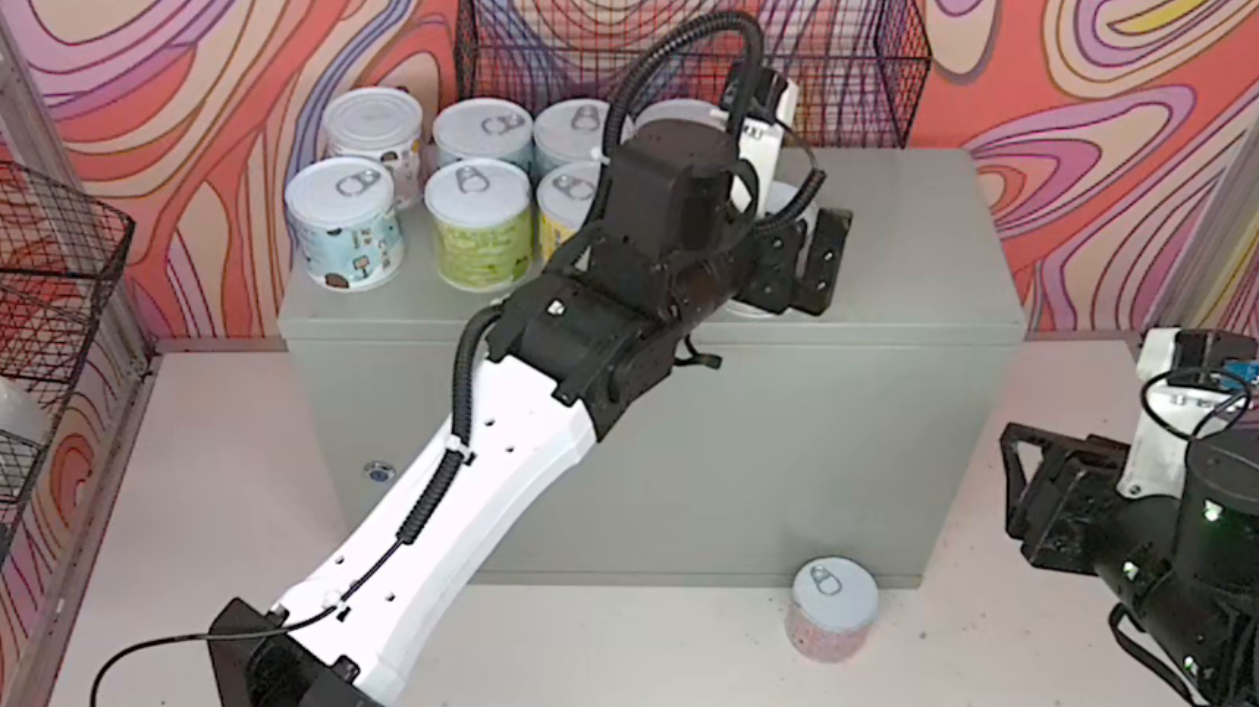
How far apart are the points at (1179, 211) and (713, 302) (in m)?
0.77
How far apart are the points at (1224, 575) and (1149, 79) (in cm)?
75.0
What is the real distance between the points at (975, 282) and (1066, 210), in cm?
45.2
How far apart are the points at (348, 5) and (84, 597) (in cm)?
60.3
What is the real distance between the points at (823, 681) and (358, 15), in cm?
73.7
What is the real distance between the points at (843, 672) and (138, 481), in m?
0.74
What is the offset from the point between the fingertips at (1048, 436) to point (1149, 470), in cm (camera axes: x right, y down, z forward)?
1.5, 1.9, -9.4
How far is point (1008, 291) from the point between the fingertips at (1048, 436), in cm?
15.9
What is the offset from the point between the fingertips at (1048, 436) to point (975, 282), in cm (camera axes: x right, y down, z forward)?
-0.4, -11.4, 12.0
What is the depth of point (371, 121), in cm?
81.0
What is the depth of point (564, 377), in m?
0.55
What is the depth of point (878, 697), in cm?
98.3
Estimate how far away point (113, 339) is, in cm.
121.6
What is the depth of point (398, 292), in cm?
77.6
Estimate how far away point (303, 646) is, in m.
0.50
